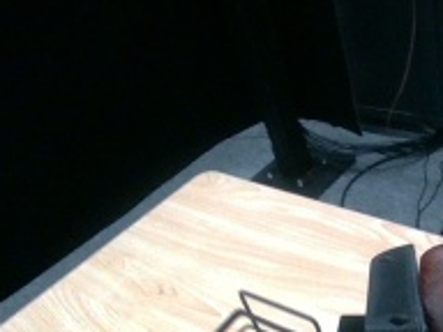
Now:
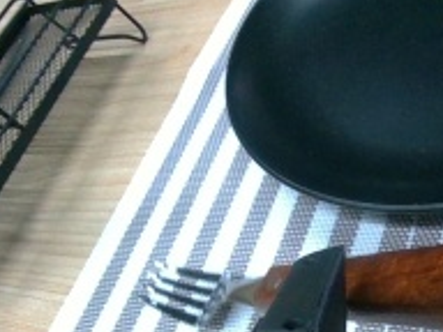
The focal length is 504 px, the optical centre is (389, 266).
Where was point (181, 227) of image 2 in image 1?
out of view
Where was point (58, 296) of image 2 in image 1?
out of view
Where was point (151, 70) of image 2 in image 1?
out of view
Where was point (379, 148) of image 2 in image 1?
out of view
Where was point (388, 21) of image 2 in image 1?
out of view
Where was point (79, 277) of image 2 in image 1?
out of view
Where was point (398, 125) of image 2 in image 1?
out of view
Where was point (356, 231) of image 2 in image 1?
out of view
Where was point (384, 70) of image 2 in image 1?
out of view
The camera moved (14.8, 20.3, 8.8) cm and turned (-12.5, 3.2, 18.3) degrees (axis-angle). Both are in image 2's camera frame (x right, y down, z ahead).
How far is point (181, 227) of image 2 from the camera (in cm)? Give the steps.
Same point in image 1: out of view, so can't triangulate
Depth by eye ≈ 23.7 cm
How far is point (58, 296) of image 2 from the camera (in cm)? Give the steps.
Same point in image 1: out of view, so can't triangulate
Depth by eye ≈ 24.1 cm
